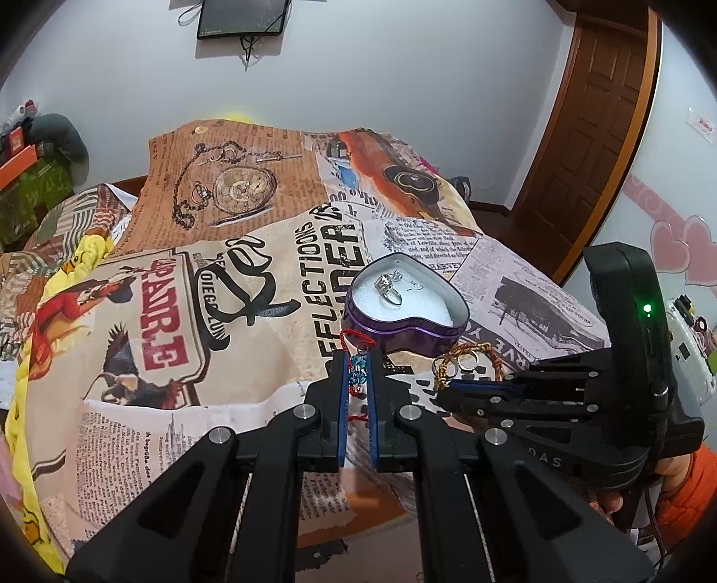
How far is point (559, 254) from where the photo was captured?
1.578m

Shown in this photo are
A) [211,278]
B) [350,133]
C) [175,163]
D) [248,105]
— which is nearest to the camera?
[211,278]

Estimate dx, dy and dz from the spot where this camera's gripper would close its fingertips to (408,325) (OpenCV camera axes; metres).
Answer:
(0.036, -0.009, 0.065)

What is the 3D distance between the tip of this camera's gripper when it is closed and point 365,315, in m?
0.062

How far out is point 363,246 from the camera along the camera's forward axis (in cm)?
30.3

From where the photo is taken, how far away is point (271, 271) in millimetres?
249

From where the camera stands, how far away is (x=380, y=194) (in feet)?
1.960

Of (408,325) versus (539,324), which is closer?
(408,325)

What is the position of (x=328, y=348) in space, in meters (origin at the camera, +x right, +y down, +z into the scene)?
(-0.022, 0.042, 0.193)

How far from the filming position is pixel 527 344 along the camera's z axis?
23.4 cm

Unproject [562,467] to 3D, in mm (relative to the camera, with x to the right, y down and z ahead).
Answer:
(83, 73, 71)

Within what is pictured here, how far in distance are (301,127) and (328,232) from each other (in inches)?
48.08

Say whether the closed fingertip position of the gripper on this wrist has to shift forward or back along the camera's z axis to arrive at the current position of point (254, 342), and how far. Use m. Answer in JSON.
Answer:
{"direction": "forward", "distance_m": 0.060}

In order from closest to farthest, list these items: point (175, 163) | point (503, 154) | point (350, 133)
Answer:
1. point (175, 163)
2. point (350, 133)
3. point (503, 154)

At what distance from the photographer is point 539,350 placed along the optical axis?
0.230m

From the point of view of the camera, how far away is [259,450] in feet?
0.203

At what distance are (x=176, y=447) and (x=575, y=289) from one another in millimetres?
1408

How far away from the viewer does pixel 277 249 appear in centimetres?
29.3

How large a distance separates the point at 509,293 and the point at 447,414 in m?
0.185

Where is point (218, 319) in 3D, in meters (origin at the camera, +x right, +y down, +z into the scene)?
(-0.124, 0.026, 0.220)

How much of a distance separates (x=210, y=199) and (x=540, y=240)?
209.6 cm

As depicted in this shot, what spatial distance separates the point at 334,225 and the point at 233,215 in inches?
9.77

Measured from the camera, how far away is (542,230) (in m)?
1.696

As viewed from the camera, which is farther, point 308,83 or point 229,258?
point 308,83

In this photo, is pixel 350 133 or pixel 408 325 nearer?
pixel 408 325

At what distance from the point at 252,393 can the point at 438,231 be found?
306 millimetres

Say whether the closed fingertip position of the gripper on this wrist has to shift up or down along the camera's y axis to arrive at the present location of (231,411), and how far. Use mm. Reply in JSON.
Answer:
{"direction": "down", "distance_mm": 45}
